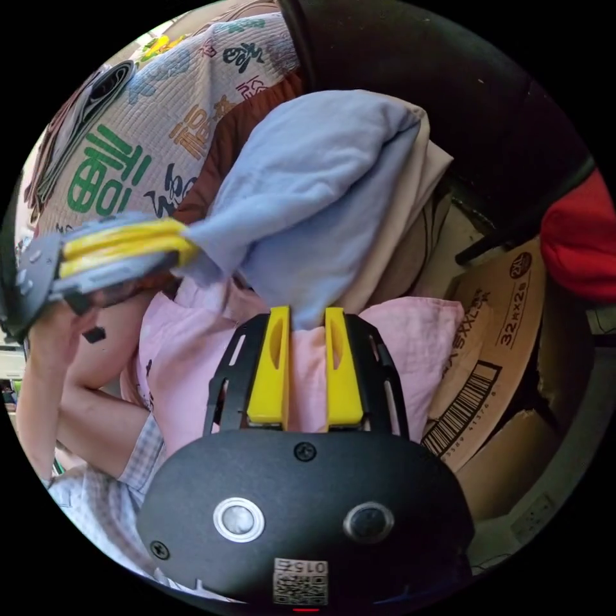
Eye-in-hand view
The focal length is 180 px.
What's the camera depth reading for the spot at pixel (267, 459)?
41 millimeters
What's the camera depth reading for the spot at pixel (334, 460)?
41 millimeters
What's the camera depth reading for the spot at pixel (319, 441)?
46 millimeters
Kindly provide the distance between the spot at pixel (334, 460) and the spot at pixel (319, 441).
7 millimeters
